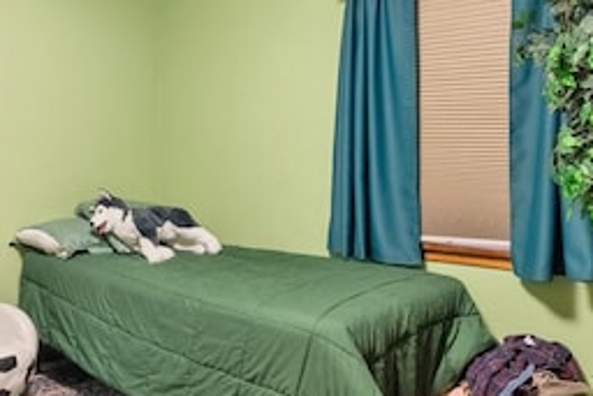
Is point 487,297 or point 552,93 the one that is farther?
point 487,297

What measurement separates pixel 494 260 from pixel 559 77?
100 centimetres

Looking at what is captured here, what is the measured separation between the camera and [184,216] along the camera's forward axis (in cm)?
401

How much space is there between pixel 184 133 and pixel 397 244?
161 cm

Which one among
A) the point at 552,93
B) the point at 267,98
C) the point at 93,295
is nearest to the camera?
the point at 552,93

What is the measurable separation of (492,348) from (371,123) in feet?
3.74

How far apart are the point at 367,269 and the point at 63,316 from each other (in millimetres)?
1488

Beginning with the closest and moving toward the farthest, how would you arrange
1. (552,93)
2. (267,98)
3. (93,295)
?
(552,93) → (93,295) → (267,98)

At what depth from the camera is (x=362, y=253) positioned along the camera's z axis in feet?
11.8

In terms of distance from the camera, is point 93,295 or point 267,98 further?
point 267,98

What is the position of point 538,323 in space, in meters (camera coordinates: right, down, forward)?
(0.97, 0.53, 3.24)

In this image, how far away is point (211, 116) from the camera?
4268 millimetres

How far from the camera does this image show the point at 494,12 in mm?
3294

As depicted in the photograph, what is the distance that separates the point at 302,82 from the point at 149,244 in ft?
4.00

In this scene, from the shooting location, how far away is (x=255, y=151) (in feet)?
13.4

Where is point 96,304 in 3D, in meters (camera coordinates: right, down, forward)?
(-0.95, 0.51, 3.17)

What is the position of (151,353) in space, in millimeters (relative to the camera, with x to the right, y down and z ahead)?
(-626, 670, 2916)

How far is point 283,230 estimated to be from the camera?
3990 millimetres

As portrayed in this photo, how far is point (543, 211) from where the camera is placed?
3.06m

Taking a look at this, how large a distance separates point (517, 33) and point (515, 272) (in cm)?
98

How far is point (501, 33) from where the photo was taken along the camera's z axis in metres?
3.28

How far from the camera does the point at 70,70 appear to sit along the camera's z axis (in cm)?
397

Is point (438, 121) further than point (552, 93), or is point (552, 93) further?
point (438, 121)
